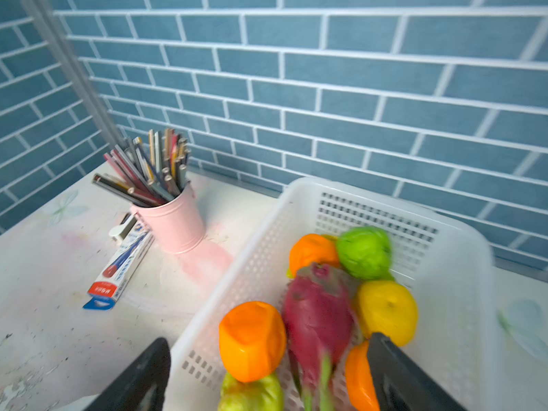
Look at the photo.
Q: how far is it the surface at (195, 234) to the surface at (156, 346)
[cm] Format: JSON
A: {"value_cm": 35.2}
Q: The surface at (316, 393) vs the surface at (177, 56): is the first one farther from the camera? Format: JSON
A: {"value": false}
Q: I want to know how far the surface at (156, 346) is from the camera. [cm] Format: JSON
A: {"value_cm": 8.2}
